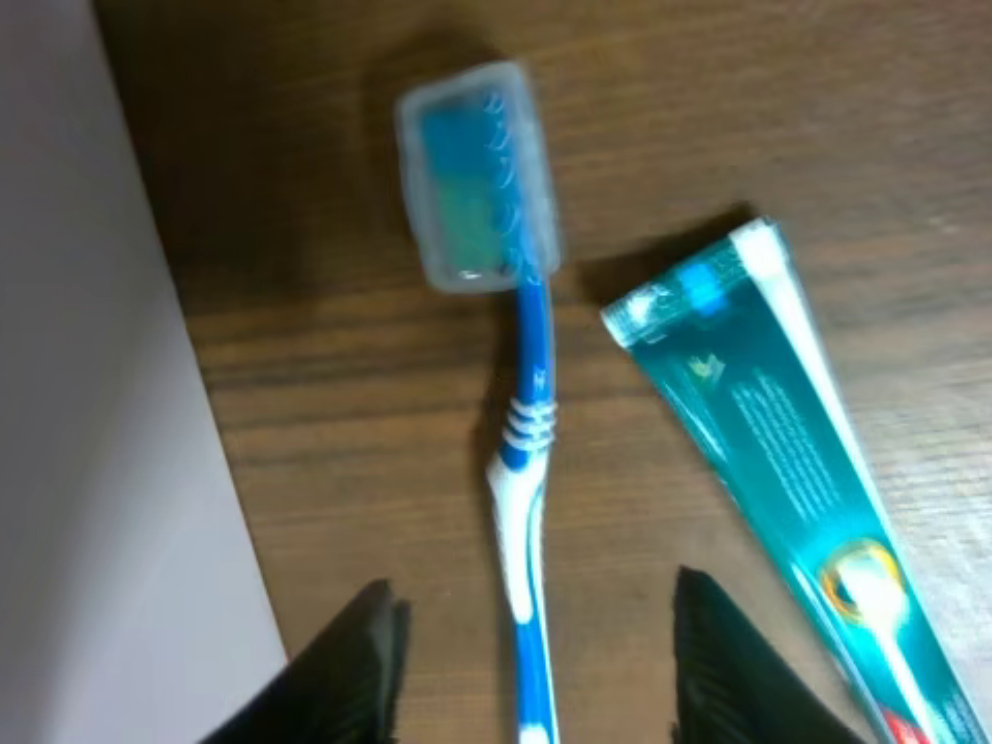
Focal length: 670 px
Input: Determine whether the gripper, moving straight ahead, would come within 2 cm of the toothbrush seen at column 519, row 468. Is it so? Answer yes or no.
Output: Yes.
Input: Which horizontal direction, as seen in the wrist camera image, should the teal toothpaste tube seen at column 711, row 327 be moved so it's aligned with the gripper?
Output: Left.
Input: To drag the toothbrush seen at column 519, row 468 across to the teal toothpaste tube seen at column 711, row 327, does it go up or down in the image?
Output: Up.
